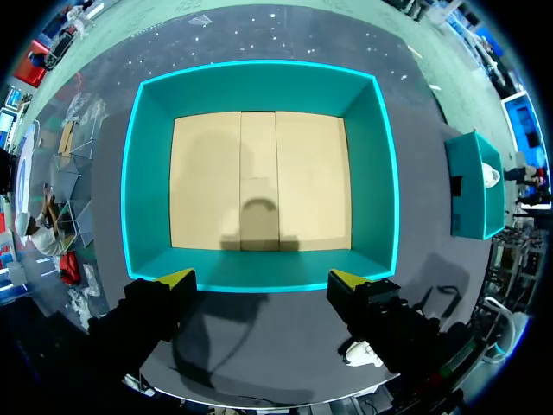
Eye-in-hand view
[INFO] distance from camera to the spot at pixel x=336, y=184: 329 mm
[INFO] camera range to the spot at pixel x=352, y=127: 299 mm
[INFO] the spot at pixel x=117, y=207 distance to camera: 318 mm
[INFO] the spot at pixel x=319, y=344 distance from viewpoint: 339 mm
